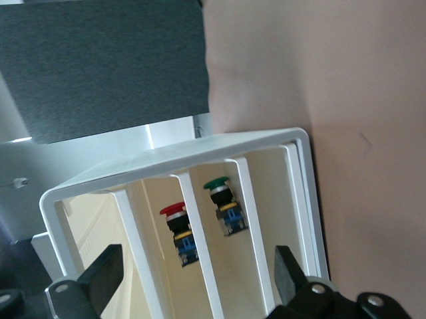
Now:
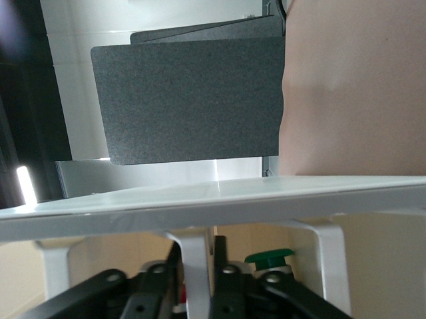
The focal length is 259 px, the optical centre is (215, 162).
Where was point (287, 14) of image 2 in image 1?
[203, 4]
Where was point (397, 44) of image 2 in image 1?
[269, 55]
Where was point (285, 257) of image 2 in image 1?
[224, 181]
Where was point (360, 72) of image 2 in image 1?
[255, 66]
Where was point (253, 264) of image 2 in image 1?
[208, 188]
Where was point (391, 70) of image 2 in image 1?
[269, 69]
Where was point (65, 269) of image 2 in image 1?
[125, 199]
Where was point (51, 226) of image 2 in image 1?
[116, 180]
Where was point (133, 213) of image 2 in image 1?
[155, 166]
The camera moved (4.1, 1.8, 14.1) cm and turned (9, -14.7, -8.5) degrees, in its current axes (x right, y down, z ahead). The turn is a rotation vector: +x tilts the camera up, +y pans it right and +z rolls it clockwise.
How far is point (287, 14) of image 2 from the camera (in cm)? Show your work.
In image 1: (203, 4)
Lens distortion: small
With the camera's turn undone = (203, 4) rotated by (-9, 14.7, 8.5) degrees = (288, 56)
Parallax in y = 56 - 14 = 42 px
Pixels from centre = 56 - 162 = -106 px
Depth = (focal length * move down - pixels from centre * move ahead) / parallax = (259 * 1.8 - (-106) * 14.1) / 42 = (466.2 - (-1494.6)) / 42 = 1960.8 / 42 = 46.7 cm
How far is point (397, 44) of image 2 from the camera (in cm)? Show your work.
In image 1: (269, 55)
Lens distortion: small
With the camera's turn undone = (269, 55) rotated by (-9, 14.7, 8.5) degrees = (353, 107)
Parallax in y = 107 - 44 = 63 px
Pixels from centre = 107 - 162 = -55 px
Depth = (focal length * move down - pixels from centre * move ahead) / parallax = (259 * 1.8 - (-55) * 14.1) / 63 = (466.2 - (-775.5)) / 63 = 1241.7 / 63 = 19.7 cm
